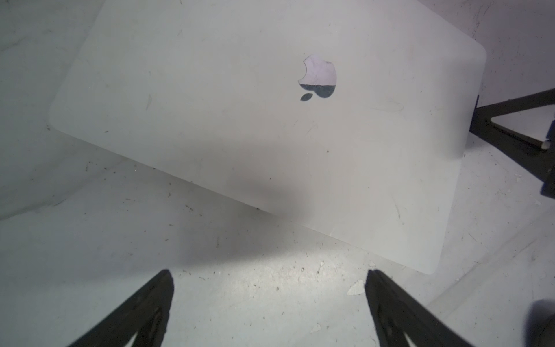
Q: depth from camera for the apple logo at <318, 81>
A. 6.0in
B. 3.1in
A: A
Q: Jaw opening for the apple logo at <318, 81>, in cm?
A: 2.6cm
